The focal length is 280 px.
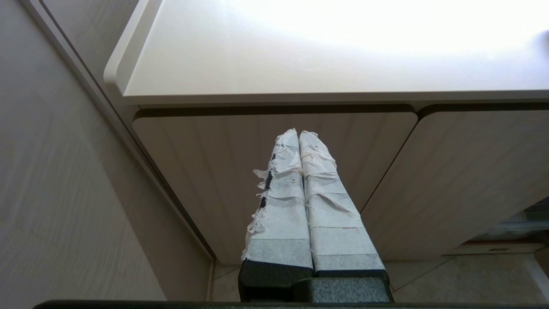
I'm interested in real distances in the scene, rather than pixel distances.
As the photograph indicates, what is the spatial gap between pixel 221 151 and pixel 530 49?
0.50m

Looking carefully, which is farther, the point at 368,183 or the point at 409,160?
the point at 368,183

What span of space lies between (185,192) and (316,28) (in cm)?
40.1

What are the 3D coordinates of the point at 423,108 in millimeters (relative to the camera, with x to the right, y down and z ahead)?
(218, -72, 407)

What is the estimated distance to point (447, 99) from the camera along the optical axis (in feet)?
1.25

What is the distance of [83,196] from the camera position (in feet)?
1.27

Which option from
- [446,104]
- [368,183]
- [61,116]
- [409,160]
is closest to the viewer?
[61,116]

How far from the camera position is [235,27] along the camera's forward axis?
447 millimetres

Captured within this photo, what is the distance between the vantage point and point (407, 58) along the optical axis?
408 mm

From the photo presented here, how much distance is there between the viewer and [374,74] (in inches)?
15.24

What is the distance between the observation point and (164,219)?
655mm

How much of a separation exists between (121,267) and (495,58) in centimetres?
67.9

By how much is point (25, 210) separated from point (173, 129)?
193mm

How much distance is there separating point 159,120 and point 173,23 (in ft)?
0.57

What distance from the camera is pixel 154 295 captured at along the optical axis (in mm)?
596

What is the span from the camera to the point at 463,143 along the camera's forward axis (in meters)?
0.46

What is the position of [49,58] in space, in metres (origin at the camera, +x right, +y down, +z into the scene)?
(-0.267, -0.118, 0.331)

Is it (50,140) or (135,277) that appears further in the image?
(135,277)

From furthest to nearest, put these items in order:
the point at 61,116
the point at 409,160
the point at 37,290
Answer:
the point at 409,160, the point at 61,116, the point at 37,290

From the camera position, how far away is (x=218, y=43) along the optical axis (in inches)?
16.75

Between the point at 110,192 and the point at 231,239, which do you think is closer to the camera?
the point at 110,192

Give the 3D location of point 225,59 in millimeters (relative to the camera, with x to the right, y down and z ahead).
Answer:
(-70, -142, 405)

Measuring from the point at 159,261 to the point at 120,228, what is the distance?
0.19 m
